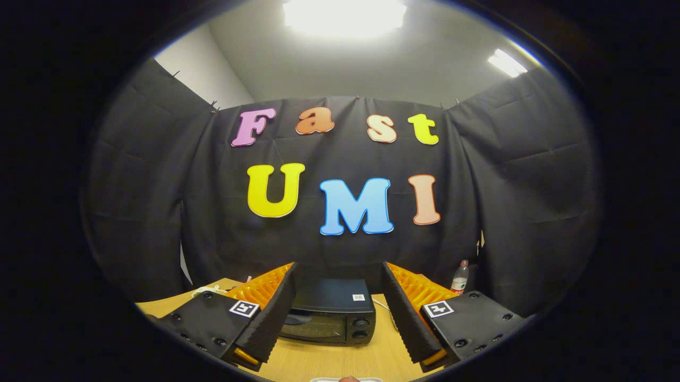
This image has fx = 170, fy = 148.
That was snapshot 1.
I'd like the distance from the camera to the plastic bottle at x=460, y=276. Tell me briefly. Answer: That's 17.9 in.
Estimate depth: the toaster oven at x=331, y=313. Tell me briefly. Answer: I'd estimate 11.1 in.
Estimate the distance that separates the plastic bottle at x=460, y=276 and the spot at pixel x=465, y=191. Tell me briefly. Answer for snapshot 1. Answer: My estimate is 20.8 in.
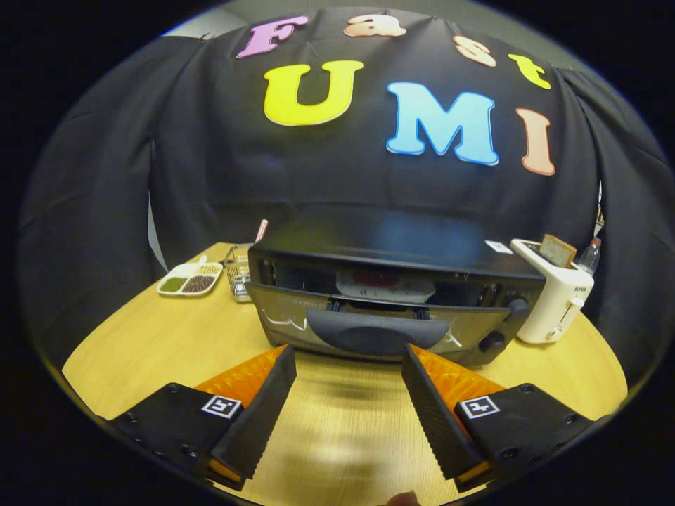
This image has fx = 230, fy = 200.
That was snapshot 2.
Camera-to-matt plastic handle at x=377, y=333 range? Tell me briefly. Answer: About 6.0 in from the camera.
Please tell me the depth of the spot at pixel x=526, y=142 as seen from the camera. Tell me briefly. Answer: Maybe 18.3 in.
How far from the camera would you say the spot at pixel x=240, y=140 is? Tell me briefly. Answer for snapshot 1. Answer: The depth is 32.9 in.
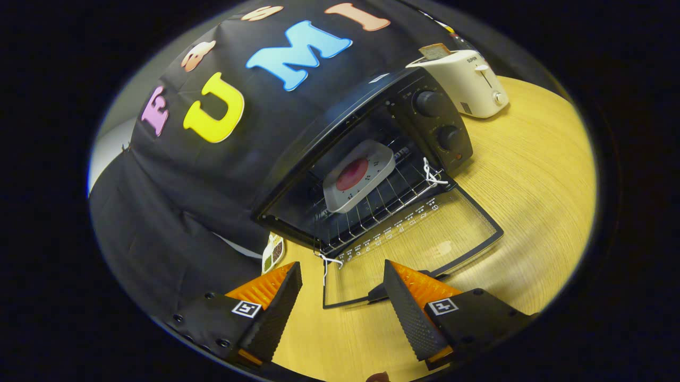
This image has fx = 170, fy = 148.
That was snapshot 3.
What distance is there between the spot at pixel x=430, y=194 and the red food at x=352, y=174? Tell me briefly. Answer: 6.0 in or so.
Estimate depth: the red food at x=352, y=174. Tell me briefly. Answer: That's 12.6 in.
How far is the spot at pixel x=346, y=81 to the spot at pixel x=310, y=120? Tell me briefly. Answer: ~8.6 in
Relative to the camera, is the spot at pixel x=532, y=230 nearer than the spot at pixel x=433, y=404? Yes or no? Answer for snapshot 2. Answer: No.
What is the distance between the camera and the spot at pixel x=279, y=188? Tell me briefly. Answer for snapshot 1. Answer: About 30.7 in.
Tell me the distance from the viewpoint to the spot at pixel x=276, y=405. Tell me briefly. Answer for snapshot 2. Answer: The camera is 3.5 in from the spot at pixel x=276, y=405.
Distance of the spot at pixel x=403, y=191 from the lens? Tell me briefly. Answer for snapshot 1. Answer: Close to 32.0 in.
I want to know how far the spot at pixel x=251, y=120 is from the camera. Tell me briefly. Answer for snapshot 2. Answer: About 23.2 in.
